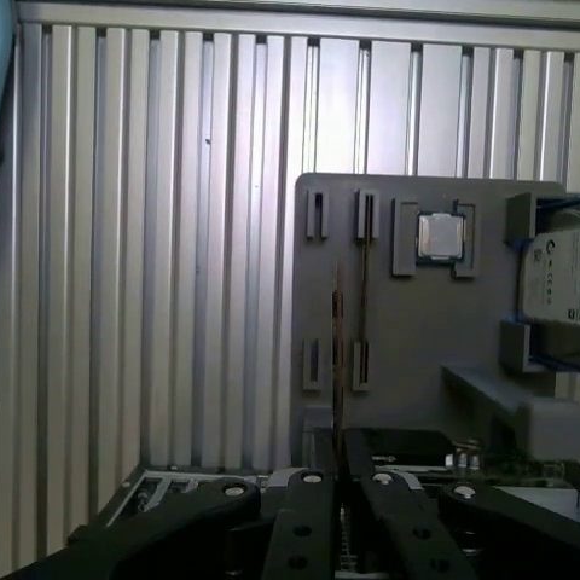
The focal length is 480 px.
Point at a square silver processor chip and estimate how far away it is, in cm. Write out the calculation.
Location: (440, 230)
Edge pixels: (439, 260), (441, 213)
Size in pixels = sqrt((441 - 439)^2 + (260 - 213)^2) = 47 px
True size: about 3.4 cm
Distance from the camera = focal length * true size / size in pixels = 480 * 3.4 / 47 = 34.7 cm
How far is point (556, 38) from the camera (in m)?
0.360
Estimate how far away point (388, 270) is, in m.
0.358
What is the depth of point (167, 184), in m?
0.358
